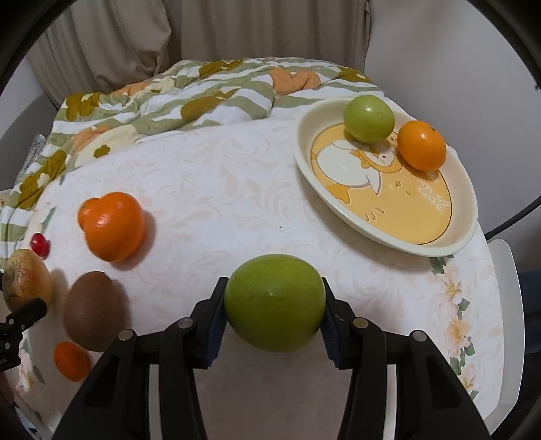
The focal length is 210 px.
the green round fruit at (x=274, y=311) z-depth (cm):
8.1
the spot at (x=236, y=101) minus the spot at (x=426, y=309) depth (cm):
34.1
d(the green round fruit at (x=274, y=311), the small orange at (x=421, y=146)) (cm):
19.5
the small orange at (x=421, y=146) range from camera (cm):
14.8
the spot at (x=222, y=235) or the spot at (x=99, y=190) farther away:
spot at (x=99, y=190)
the spot at (x=321, y=238) camera range (cm):
15.1
closer to camera (the spot at (x=206, y=135) vs the spot at (x=324, y=160)):
spot at (x=324, y=160)
